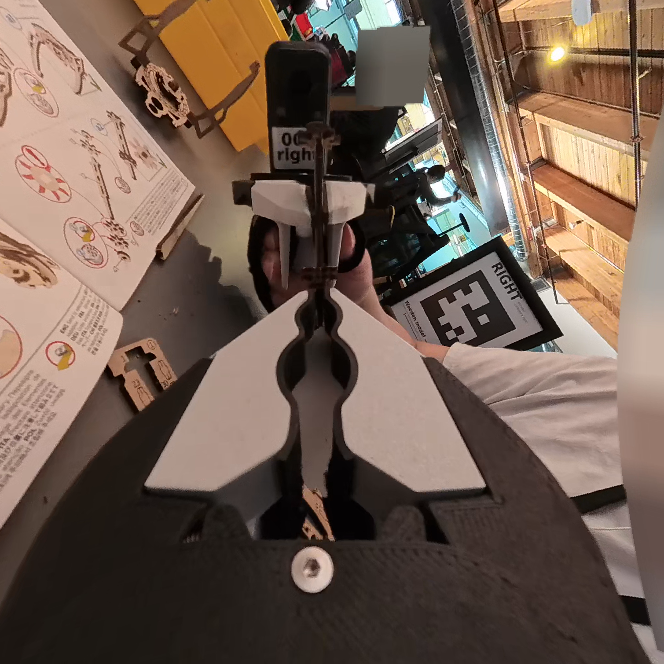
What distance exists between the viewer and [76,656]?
0.141ft

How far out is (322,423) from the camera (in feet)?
1.014

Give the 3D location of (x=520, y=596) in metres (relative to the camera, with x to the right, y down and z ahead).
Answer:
(0.025, 0.035, 0.049)

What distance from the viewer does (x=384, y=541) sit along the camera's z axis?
55 mm

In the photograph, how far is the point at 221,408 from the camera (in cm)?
8.1

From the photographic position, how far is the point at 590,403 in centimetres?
36.2

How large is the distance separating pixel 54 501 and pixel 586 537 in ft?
0.450

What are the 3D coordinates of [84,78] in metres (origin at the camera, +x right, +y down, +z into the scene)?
(-0.148, -0.151, 0.203)

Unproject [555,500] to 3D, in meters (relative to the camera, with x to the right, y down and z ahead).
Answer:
(0.039, 0.029, 0.064)

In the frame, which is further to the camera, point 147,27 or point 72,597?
point 147,27

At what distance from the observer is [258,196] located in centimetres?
17.6

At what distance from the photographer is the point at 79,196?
16.2cm

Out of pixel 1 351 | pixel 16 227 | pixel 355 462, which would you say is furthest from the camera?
pixel 16 227

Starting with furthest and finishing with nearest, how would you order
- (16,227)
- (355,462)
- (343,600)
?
(16,227) → (355,462) → (343,600)

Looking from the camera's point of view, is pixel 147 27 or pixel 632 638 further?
pixel 147 27

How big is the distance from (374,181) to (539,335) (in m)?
1.414

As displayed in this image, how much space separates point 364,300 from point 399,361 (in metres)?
0.249

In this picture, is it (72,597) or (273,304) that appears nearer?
(72,597)

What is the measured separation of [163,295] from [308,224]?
9.8cm

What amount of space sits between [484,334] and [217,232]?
0.678 meters

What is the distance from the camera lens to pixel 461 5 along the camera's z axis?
4513mm

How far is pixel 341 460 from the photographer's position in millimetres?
73

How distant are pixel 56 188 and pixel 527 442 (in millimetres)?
412
